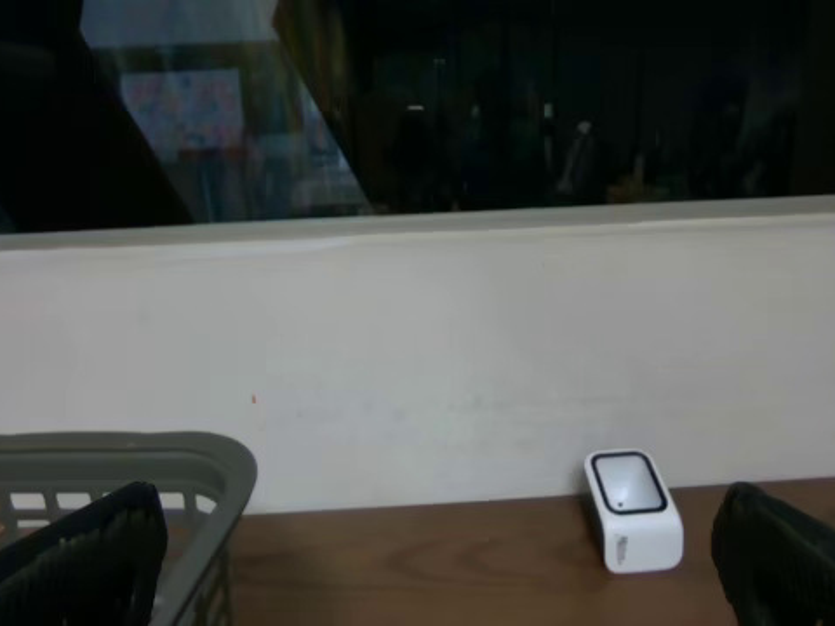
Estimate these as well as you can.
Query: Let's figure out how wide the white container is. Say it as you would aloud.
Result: four inches
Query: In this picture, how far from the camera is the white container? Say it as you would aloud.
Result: twenty-five inches
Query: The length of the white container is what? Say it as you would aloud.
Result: five inches
